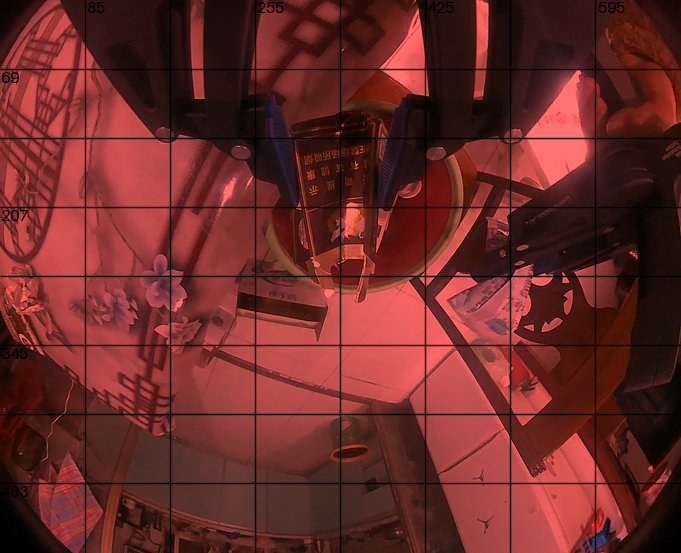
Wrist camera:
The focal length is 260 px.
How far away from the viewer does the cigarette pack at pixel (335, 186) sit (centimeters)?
11.9 cm.
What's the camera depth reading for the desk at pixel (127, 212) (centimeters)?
19.0 cm.
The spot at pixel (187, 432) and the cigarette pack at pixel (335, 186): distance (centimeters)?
234.9 cm.
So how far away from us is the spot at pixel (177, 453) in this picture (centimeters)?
146.3 cm.
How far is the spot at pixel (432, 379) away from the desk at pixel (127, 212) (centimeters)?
167.0 cm.
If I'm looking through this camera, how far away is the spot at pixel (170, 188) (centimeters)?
19.0 cm.
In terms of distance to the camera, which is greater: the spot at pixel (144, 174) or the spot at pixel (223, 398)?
The spot at pixel (223, 398).
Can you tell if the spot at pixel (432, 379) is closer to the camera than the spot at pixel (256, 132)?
No.
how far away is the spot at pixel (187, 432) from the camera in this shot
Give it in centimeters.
154.1 cm.
